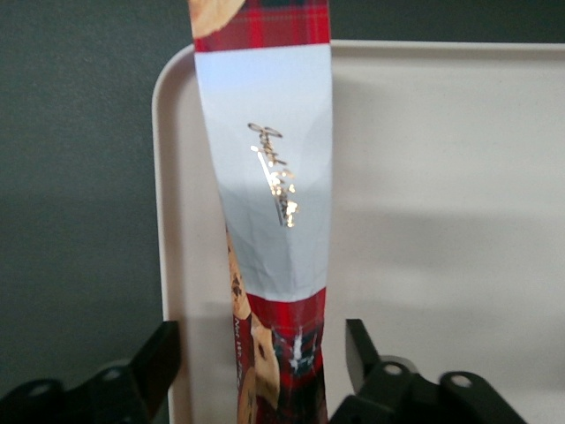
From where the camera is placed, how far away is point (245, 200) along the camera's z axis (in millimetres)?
97

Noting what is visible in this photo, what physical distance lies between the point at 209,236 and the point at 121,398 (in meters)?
0.106

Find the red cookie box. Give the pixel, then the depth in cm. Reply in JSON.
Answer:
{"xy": [264, 221], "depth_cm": 9.7}

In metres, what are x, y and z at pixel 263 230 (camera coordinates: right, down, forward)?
(-0.006, 0.004, 0.097)

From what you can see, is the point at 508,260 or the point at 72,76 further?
the point at 508,260

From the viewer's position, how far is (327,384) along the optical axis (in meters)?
0.207

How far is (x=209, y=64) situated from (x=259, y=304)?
71 mm

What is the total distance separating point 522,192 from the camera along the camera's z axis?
7.68 inches

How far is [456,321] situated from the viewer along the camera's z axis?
204 millimetres

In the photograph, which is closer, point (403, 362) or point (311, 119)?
point (311, 119)

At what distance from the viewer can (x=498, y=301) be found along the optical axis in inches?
8.03

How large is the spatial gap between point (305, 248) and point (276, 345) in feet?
0.102

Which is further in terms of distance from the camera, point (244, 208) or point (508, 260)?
point (508, 260)

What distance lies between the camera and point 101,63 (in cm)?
17.7

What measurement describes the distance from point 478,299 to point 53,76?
26.6cm

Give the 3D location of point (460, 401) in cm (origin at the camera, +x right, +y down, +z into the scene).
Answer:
(4.7, 5.0, 9.1)

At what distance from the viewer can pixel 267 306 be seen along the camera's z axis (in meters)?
0.103

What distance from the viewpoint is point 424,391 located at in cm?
10.4
